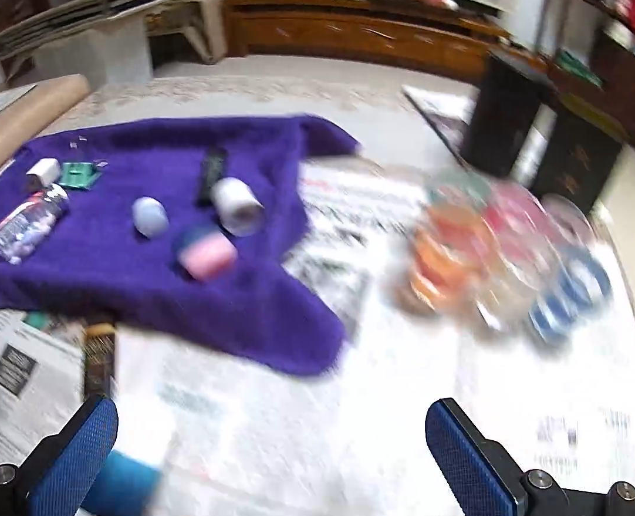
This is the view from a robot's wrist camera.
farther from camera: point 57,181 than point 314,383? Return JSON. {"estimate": true}
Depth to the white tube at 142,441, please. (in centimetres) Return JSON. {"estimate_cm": 15.7}
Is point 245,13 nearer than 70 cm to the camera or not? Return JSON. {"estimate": false}
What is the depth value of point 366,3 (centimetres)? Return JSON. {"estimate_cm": 156.3}
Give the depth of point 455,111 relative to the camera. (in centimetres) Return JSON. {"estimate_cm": 44.5}
